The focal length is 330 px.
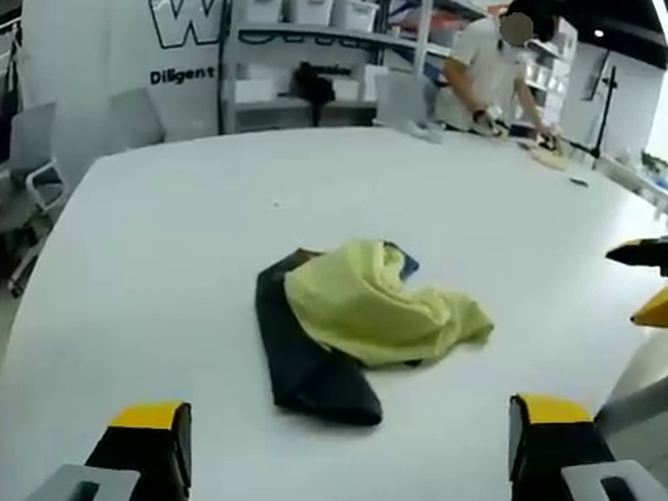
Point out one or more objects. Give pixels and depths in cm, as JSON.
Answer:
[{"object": "white shirt", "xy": [492, 66], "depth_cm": 131.5}, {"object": "crumpled yellow garment", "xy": [380, 304], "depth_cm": 31.1}, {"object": "dark flat template", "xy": [311, 365], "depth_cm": 29.0}]

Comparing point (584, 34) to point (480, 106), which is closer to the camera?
point (480, 106)

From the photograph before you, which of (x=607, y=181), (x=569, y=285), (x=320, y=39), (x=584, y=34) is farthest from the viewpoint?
(x=584, y=34)

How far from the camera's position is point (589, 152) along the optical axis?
154.4cm

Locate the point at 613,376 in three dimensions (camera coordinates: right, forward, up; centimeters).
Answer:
(37.7, 29.2, -17.0)

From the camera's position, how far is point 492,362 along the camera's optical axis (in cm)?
32.6

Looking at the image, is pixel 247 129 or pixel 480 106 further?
pixel 247 129

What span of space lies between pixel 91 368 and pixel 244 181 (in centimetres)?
51.8

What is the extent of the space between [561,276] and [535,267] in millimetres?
57

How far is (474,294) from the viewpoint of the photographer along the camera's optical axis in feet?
1.400

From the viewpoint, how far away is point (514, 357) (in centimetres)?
33.1

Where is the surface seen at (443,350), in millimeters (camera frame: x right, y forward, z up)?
(118, 327, -108)

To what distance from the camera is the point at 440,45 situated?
252.8 centimetres

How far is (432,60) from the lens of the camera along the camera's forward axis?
2905mm

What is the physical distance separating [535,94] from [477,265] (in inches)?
173.12

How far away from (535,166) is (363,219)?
3.413 feet

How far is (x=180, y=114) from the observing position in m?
2.239

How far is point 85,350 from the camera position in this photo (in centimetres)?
28.3
